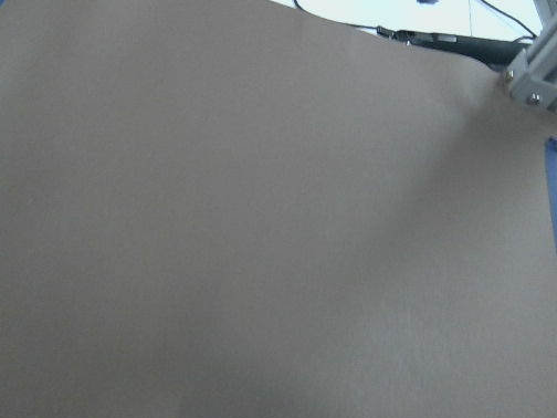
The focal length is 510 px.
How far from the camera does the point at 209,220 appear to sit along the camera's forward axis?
28.3 centimetres

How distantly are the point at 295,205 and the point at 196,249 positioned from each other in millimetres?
67

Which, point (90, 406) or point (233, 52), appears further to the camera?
point (233, 52)

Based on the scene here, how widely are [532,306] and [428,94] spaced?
0.547ft

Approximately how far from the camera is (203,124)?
1.045ft

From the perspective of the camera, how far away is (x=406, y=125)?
361mm

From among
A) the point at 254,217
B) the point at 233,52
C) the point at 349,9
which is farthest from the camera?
the point at 349,9

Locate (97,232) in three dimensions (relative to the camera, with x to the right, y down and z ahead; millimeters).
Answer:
(-94, 12, 263)

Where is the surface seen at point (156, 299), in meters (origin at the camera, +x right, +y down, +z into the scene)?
(-0.060, 0.044, 0.251)

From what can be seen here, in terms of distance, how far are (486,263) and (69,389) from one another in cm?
24.0

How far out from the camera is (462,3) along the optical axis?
26.22 inches

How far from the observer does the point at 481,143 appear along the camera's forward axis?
0.369 m

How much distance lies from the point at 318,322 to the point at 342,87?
0.179 metres

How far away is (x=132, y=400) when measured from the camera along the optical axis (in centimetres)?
22.4

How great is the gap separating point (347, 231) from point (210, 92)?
12.7 cm

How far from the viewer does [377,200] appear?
0.320 metres

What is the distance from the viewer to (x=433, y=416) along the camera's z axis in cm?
25.0

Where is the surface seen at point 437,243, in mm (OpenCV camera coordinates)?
(95, 21, 313)

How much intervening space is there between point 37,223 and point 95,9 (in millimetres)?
172

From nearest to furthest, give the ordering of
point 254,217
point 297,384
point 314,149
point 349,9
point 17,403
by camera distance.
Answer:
point 17,403, point 297,384, point 254,217, point 314,149, point 349,9

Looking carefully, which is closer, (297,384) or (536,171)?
(297,384)

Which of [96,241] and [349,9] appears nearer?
[96,241]

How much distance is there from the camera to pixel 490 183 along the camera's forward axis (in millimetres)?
351
